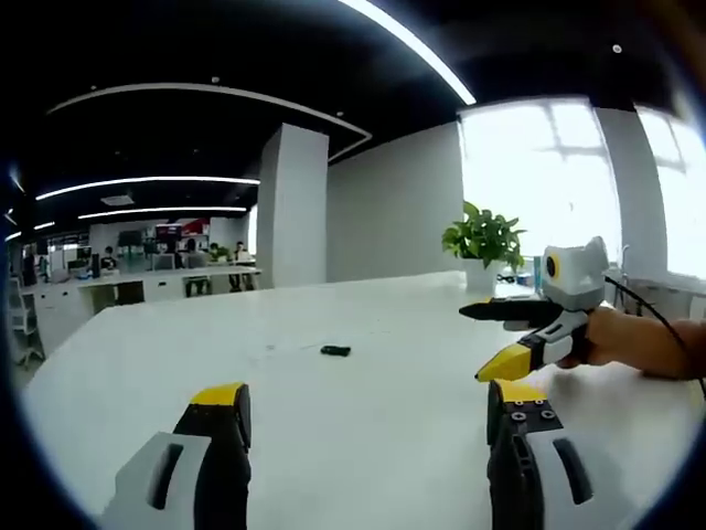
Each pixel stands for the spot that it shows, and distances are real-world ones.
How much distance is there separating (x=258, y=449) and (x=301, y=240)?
2634 millimetres

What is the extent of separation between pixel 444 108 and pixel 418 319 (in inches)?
114.16

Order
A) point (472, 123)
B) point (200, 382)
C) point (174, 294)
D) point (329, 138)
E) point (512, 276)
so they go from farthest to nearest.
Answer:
point (329, 138) → point (472, 123) → point (174, 294) → point (512, 276) → point (200, 382)

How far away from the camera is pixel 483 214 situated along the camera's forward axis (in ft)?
2.885

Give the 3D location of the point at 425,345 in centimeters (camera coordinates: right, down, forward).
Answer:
(9.6, 10.4, 34.5)

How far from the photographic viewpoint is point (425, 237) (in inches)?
104.00

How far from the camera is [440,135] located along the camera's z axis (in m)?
2.361

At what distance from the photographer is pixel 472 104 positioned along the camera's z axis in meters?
1.903

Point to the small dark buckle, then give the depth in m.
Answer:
(337, 351), 0.319 m

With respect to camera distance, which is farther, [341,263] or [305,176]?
[341,263]

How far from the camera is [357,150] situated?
3320 mm

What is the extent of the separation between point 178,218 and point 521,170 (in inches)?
249.72

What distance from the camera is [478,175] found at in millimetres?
2181

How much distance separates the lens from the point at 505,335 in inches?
14.24

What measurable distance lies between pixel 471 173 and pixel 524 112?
105.6cm

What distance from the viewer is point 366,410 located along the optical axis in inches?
7.58

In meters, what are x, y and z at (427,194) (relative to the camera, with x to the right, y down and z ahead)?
(0.755, -0.980, 2.576)

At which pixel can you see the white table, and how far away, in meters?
[332, 441], 0.149 meters

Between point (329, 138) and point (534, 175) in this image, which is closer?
point (534, 175)
